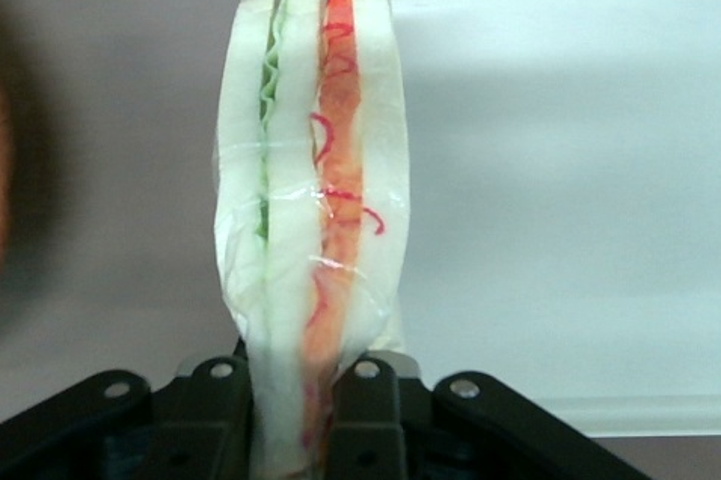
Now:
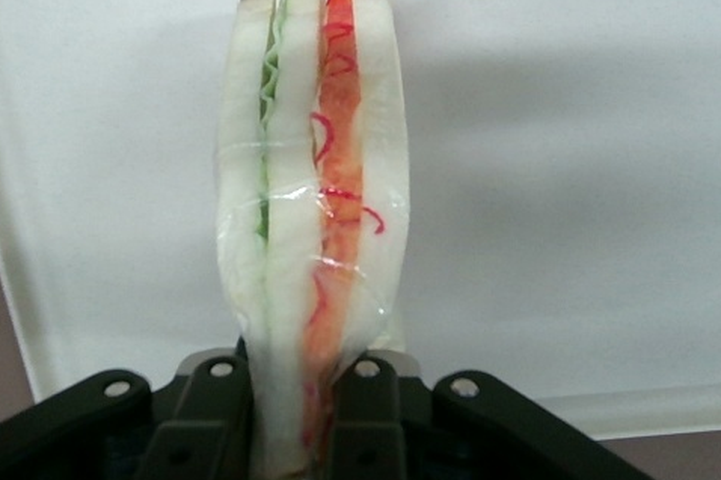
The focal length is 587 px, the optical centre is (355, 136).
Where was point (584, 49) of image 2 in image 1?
out of view
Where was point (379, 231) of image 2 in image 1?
moved
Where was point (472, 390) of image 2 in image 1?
on the gripper
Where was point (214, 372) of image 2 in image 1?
on the gripper
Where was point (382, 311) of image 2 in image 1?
moved
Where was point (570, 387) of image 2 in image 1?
out of view
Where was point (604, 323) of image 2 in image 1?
out of view
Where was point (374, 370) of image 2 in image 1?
on the gripper
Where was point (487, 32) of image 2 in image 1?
out of view
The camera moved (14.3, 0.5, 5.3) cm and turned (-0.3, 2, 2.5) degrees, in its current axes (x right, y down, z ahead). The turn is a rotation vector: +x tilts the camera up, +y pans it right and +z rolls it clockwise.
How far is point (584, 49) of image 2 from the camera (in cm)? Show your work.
Match in image 1: out of view, so can't triangulate
Estimated depth ≈ 25.0 cm
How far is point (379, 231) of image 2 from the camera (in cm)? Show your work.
Match in image 1: it moved, so can't triangulate
Estimated depth ≈ 13.2 cm
